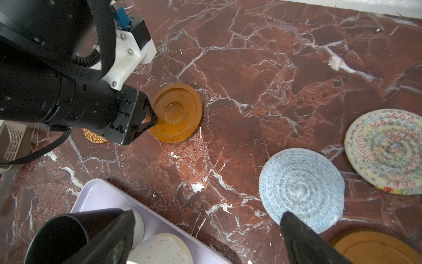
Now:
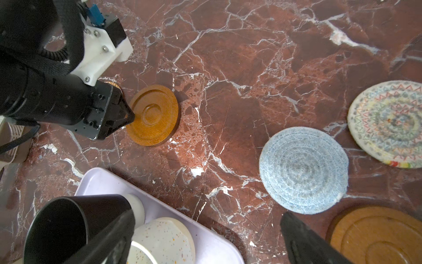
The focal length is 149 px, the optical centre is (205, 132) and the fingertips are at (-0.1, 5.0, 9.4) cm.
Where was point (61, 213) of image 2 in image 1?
[63, 230]
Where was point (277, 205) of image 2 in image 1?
[275, 225]
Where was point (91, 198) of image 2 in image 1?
[93, 215]
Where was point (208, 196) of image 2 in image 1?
[208, 213]
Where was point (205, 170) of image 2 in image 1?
[205, 186]
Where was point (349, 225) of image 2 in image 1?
[345, 249]
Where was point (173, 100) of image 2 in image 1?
[175, 114]
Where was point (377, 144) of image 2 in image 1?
[371, 169]
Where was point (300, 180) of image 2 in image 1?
[298, 201]
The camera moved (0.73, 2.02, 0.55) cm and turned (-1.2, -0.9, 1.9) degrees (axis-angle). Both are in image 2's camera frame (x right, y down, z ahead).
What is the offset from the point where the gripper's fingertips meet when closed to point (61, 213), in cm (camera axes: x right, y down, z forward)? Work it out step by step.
In image 1: (63, 230)
Lens distortion: small, but non-square pixels can throw off triangulation
Depth ≈ 18.2 cm
Right of the camera ≈ -17.6 cm
Down from the camera ≈ 9.2 cm
Offset = (right, down, depth) - fingertips = (-17.6, 9.2, 18.2) - (-0.1, 5.0, 9.4) = (-17.5, 4.2, 8.8) cm
Between the fingers? no
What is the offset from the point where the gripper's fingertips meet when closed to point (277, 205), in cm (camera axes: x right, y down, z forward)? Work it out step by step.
In image 1: (275, 225)
Lens distortion: small, but non-square pixels can throw off triangulation
Depth ≈ 20.3 cm
Right of the camera ≈ 9.8 cm
Down from the camera ≈ 9.3 cm
Offset = (right, down, depth) - fingertips = (9.8, 9.3, 20.3) - (-0.1, 5.0, 9.4) = (9.9, 4.3, 10.9) cm
Between the fingers? no
